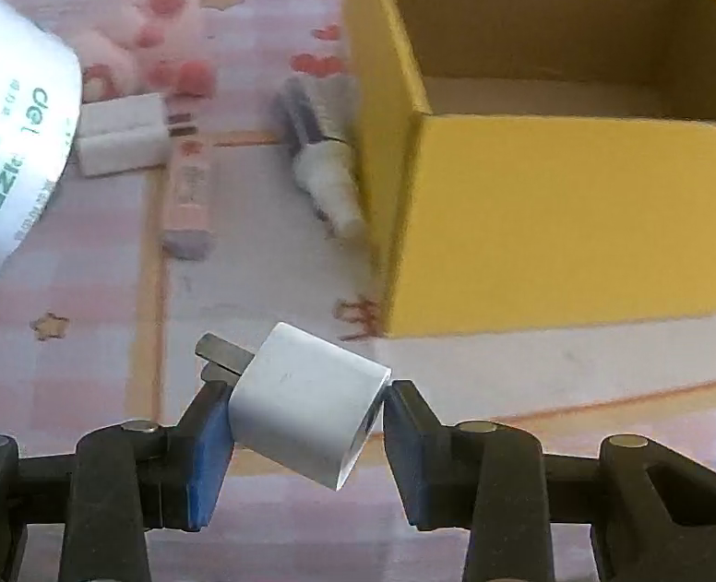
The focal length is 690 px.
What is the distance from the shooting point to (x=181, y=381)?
28.0 centimetres

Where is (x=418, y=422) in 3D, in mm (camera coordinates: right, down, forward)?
(10, 21, 109)

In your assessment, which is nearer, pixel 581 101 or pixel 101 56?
pixel 101 56

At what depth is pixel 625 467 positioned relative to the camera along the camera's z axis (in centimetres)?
8.3

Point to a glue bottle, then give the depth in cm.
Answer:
[321,143], 33.7 cm

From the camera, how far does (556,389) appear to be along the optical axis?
290 mm

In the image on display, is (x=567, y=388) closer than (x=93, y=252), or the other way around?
(x=567, y=388)

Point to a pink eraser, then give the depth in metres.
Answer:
[188,193], 0.330 metres

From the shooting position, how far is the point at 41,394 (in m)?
0.268

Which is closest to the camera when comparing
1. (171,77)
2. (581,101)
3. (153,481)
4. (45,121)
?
(153,481)

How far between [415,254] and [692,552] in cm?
20.3

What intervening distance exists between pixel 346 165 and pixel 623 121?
0.512 feet

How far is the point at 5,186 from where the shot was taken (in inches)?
5.65

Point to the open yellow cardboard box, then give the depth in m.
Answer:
[602, 207], 0.251 m

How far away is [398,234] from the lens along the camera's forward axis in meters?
0.255

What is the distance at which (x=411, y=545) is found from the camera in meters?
0.270

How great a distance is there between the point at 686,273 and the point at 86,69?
33.5cm

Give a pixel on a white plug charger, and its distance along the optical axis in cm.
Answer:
(310, 401), 12.6 cm

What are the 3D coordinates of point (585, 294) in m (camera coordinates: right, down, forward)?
(0.100, 0.003, 0.293)

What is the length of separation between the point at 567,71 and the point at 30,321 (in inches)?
14.64

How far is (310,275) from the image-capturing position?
323mm
